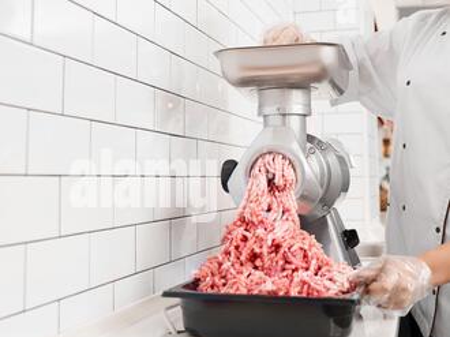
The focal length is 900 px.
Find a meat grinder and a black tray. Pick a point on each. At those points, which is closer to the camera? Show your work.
Meat grinder: pixel (292, 137), depth ≈ 171.6 cm
Black tray: pixel (265, 317), depth ≈ 148.1 cm
Comparison: 148.1 < 171.6
Answer: black tray
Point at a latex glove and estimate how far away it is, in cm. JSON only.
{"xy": [394, 283], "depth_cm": 153.2}
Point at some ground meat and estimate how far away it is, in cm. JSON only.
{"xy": [272, 244], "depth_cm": 163.2}
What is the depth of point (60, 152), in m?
1.465
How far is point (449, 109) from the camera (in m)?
1.862
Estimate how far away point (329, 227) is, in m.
1.831
